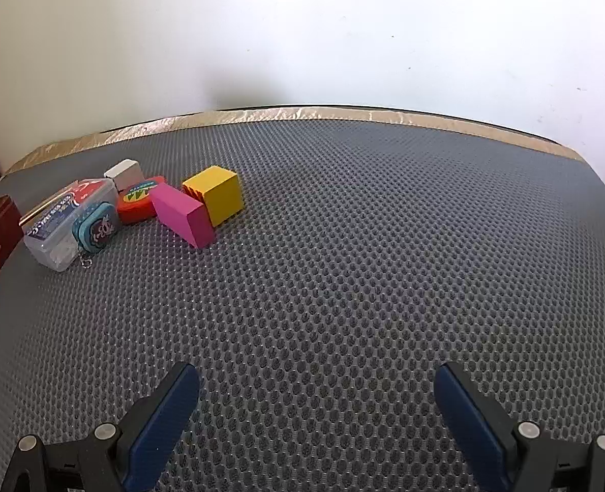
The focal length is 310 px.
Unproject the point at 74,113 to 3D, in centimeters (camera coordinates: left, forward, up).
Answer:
(45.9, 46.9, 28.2)

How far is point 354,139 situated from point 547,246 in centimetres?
21.0

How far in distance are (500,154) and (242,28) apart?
1.167 ft

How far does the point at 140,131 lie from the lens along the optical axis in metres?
0.411

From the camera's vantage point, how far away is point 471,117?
0.357 m

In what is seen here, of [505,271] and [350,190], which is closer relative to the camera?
[505,271]

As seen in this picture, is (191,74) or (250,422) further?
(191,74)

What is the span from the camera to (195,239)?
0.198 metres

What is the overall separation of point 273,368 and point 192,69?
1.435 feet

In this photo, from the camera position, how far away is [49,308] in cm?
17.6

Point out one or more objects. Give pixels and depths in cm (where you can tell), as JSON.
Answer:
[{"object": "grey mat", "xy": [369, 264], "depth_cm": 18.6}, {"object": "yellow cube", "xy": [217, 193], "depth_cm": 20.6}, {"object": "pink block", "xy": [184, 215], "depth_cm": 18.8}, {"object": "clear plastic box", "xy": [59, 228]}, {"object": "teal keychain", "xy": [95, 233], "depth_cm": 20.9}]

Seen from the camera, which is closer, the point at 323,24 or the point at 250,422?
the point at 250,422

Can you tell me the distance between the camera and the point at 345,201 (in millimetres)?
229

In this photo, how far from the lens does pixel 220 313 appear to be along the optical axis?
0.165m

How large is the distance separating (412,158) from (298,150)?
0.356ft

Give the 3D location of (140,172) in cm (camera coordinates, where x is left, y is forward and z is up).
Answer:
(15.2, 26.1, 7.2)

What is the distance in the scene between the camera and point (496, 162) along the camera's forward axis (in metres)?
0.273

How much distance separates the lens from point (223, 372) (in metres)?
0.140
